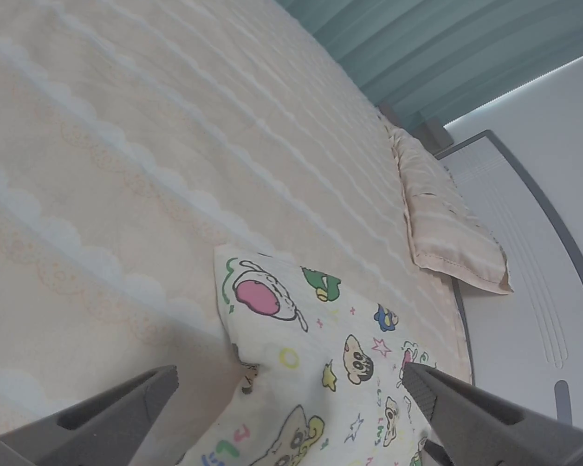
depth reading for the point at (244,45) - 34.3 cm
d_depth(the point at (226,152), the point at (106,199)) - 8.9 cm
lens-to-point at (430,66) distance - 112.0 cm
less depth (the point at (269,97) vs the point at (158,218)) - The point at (158,218)
